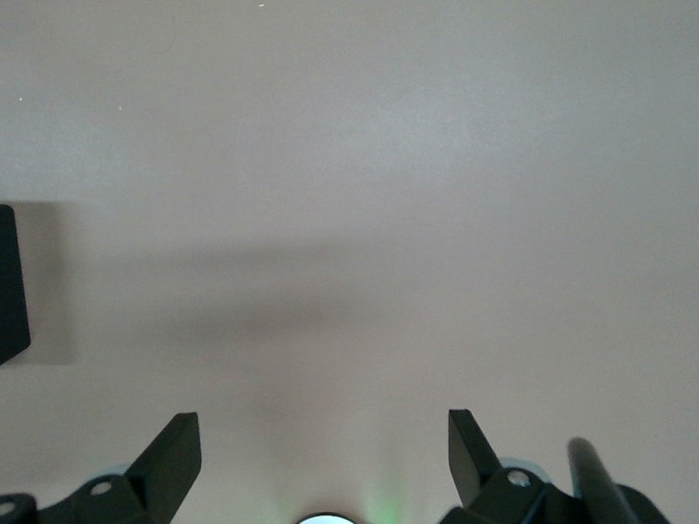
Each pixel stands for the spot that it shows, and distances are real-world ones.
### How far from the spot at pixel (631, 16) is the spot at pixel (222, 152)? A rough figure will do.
58 cm

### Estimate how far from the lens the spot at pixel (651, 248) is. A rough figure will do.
61 cm

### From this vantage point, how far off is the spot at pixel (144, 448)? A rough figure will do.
69 cm

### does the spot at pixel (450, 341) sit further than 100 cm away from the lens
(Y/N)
N

